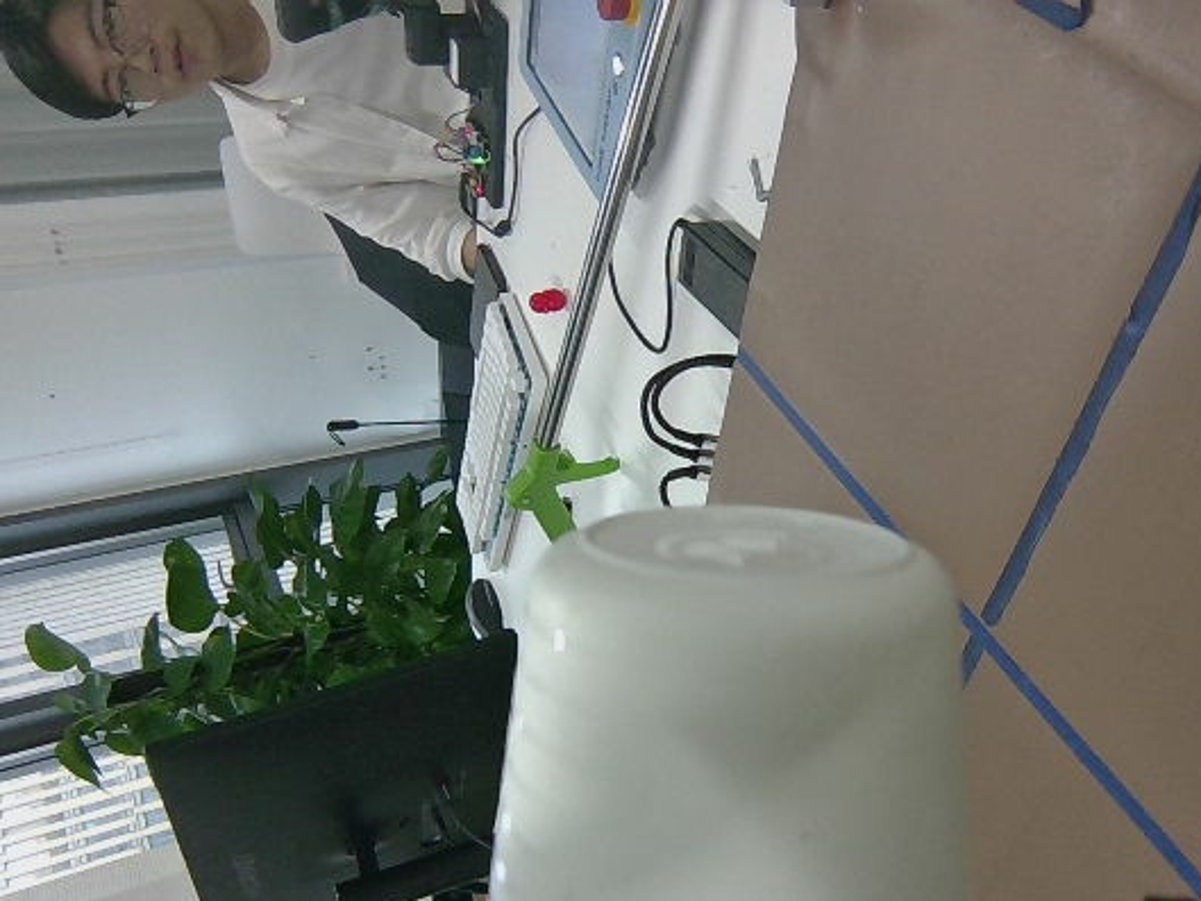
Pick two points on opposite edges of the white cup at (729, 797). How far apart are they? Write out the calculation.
Real span: about 6.0 cm
Opposite edges: (502, 797), (963, 797)
Apparent span = 963 - 502 = 461 px
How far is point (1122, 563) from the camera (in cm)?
41.4
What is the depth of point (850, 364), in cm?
54.0
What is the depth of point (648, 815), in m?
0.121
